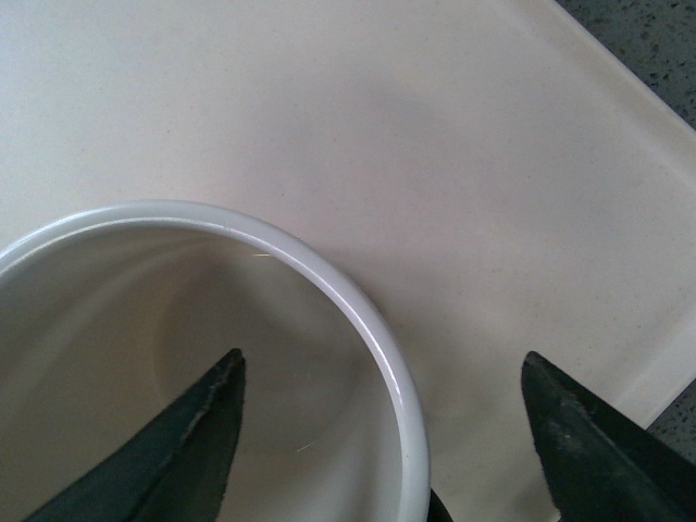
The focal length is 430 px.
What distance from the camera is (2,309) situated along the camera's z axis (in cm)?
8.1

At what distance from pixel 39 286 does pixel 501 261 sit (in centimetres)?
13.9

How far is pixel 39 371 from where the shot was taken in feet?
0.334

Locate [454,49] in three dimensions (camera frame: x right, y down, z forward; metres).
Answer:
(0.039, -0.080, 0.159)

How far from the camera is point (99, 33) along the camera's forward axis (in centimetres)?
15.8

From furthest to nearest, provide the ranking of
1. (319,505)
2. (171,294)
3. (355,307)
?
(171,294) > (319,505) > (355,307)

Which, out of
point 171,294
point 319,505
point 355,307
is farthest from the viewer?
point 171,294

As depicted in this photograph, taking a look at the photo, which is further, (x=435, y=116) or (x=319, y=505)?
(x=435, y=116)

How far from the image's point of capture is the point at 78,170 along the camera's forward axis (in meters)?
0.158

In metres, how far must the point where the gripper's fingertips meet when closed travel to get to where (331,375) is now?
0.062

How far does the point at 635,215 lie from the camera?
0.160 m

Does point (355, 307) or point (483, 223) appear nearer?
point (355, 307)

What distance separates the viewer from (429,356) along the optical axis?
0.520ft

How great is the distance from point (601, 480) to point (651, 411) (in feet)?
0.321

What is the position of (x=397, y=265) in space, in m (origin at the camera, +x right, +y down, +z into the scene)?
(0.018, 0.000, 0.159)

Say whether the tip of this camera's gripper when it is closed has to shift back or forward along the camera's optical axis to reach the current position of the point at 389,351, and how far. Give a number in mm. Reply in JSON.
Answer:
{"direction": "back", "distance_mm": 26}

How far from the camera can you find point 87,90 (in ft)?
0.518

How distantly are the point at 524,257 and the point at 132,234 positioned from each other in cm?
13.1

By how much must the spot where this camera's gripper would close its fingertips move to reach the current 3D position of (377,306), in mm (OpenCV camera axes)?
(3, -8, 58)

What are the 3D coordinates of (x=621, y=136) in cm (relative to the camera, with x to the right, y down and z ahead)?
(10.2, -4.8, 16.0)

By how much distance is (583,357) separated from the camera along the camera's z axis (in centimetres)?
16.0

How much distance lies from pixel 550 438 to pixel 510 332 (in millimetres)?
71

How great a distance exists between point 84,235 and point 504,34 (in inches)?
6.13

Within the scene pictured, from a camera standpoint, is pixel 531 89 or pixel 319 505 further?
pixel 531 89

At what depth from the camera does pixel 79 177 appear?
0.158 meters

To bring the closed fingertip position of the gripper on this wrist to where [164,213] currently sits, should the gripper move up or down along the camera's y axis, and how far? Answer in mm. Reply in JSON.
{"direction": "up", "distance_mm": 32}
